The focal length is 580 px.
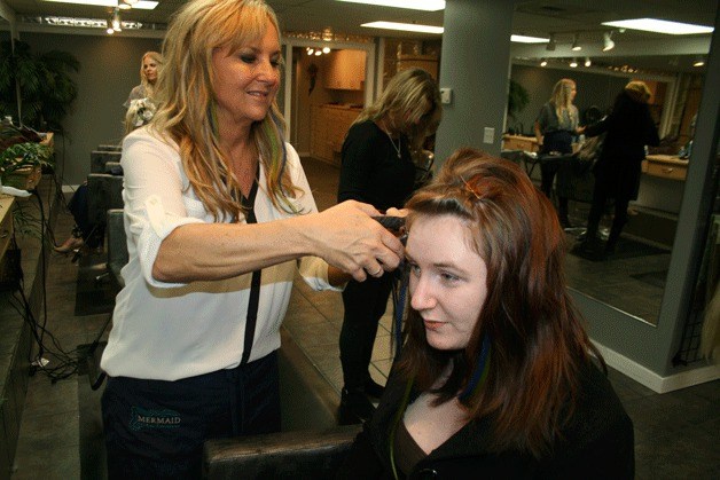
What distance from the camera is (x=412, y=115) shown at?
2.33 m

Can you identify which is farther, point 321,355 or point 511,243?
point 321,355

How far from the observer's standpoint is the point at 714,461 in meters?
2.54

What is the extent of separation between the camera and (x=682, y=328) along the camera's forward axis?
9.83ft

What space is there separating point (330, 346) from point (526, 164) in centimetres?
168

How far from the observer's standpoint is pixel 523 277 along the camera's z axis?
95 cm

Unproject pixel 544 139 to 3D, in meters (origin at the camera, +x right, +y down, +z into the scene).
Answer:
(1.18, -0.65, 3.72)

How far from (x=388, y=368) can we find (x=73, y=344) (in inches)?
74.5

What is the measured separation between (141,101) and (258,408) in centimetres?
269

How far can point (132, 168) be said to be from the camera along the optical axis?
104 cm

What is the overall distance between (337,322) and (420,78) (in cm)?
198

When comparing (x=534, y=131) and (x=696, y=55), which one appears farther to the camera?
(x=534, y=131)

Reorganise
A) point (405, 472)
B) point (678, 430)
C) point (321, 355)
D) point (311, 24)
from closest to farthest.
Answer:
point (405, 472) → point (678, 430) → point (321, 355) → point (311, 24)

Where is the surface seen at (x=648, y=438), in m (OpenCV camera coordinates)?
(1.33, 0.92, 2.68)

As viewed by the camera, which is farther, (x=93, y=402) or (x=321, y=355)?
(x=321, y=355)

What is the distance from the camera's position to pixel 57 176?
319 inches

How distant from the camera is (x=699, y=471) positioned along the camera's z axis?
8.05ft

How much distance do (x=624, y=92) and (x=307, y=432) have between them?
108 inches

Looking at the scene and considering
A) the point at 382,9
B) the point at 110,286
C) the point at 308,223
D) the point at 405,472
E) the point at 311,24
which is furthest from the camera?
the point at 311,24

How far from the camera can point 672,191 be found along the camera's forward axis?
2904 mm

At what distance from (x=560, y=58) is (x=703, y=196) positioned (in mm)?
1311

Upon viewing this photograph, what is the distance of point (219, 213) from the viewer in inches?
43.6

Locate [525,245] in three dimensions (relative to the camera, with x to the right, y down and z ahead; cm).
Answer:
(27, 1, 95)
